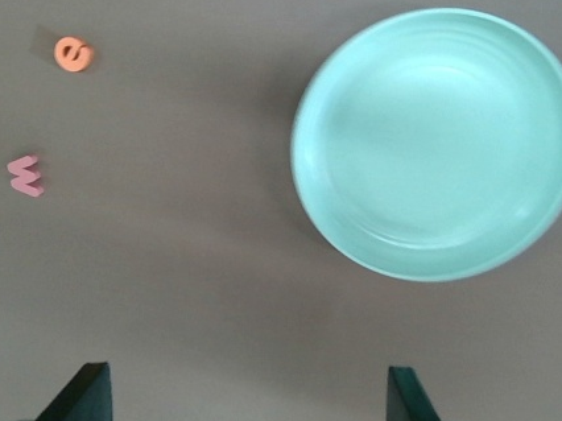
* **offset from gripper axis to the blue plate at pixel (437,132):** 12.4cm right and 8.0cm up
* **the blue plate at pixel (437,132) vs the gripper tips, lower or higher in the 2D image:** higher
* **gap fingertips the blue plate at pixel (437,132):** 26.7cm
